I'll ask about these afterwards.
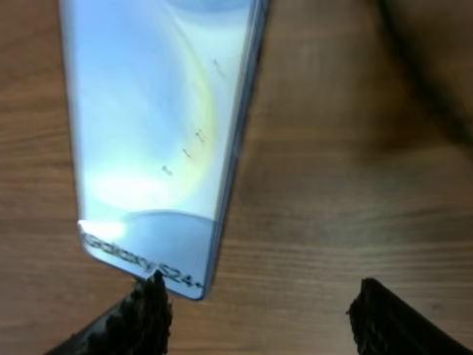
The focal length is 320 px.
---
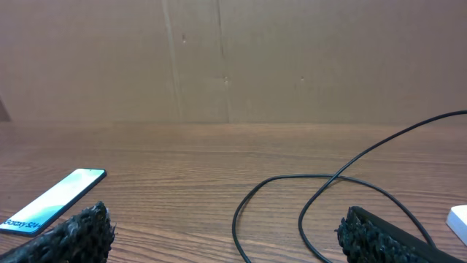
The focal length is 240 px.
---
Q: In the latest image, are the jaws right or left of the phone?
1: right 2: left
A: 1: right
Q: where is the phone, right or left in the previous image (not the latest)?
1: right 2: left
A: 2: left
